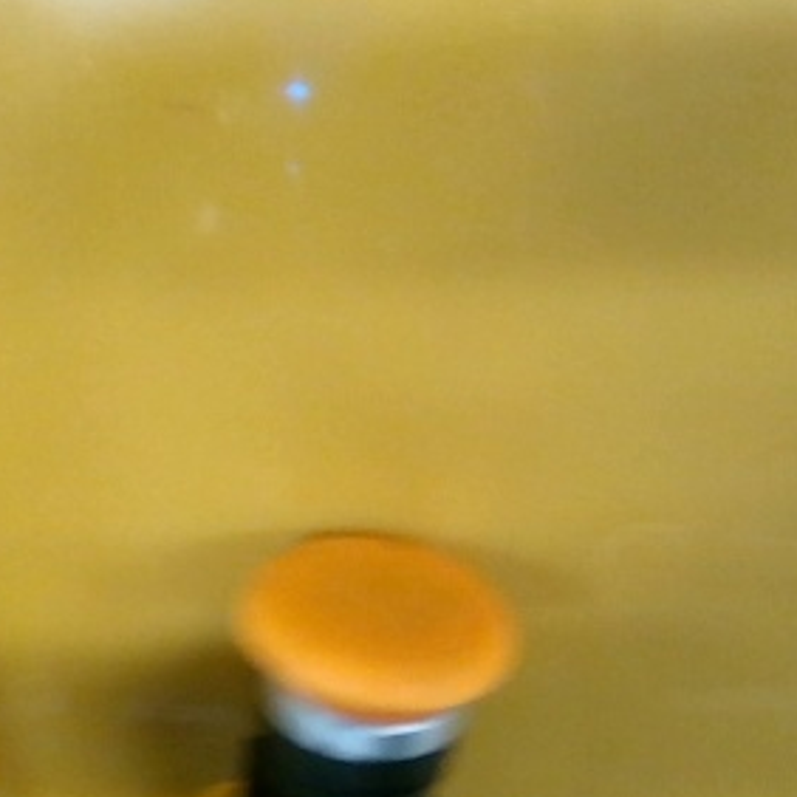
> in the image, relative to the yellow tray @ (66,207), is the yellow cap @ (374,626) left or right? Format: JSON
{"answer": "right"}
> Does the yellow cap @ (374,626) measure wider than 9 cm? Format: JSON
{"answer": false}
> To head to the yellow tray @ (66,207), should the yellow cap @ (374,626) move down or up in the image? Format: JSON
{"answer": "up"}
